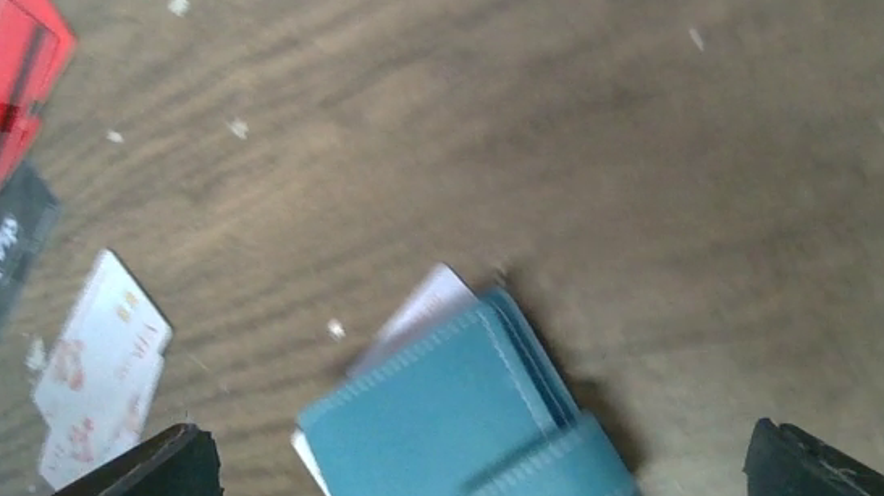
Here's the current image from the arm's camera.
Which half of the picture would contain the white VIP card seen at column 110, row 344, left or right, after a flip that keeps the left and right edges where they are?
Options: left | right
left
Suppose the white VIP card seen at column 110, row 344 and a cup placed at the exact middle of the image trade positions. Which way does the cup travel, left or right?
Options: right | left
left
